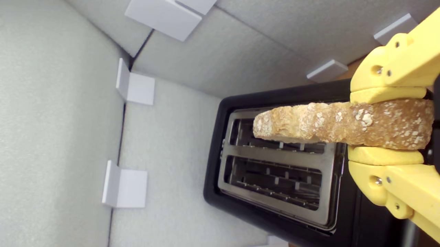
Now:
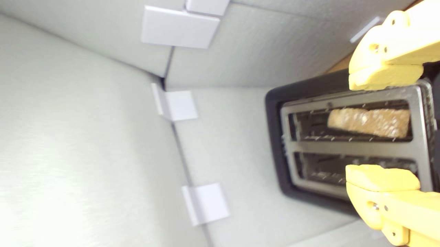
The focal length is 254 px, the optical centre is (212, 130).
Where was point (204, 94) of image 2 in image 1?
[164, 87]
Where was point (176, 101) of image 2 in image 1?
[137, 83]
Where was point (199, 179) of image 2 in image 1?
[129, 162]
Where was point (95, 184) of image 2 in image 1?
[20, 121]
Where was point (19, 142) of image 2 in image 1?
out of view
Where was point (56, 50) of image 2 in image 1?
out of view
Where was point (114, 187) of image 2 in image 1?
[39, 131]
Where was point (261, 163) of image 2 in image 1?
[197, 166]
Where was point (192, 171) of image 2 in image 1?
[128, 153]
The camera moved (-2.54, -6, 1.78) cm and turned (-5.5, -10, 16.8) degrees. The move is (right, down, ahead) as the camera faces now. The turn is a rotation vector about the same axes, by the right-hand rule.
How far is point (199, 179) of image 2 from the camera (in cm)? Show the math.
Same point in image 1: (129, 162)
Lens distortion: small
Without the rotation = (129, 162) rotated by (5.5, 10, -16.8) degrees = (184, 152)
Shift in y = 152 − 179 = -27 px
Pixels from centre = 152 − 130 = 22 px
Depth = (focal length × move down − pixels from centre × move ahead) / shift = (254 × (-6) − 22 × 1.78) / (-27) = (-1524 − 39.16) / (-27) = -1563.16 / (-27) = 57.9 cm
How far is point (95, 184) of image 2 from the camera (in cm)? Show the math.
Same point in image 1: (20, 121)
Lens distortion: small
Without the rotation = (20, 121) rotated by (5.5, 10, -16.8) degrees = (83, 143)
Shift in y = 143 − 184 = -41 px
Pixels from centre = 143 − 130 = 13 px
Depth = (focal length × move down − pixels from centre × move ahead) / shift = (254 × (-6) − 13 × 1.78) / (-41) = (-1524 − 23.14) / (-41) = -1547.14 / (-41) = 37.7 cm
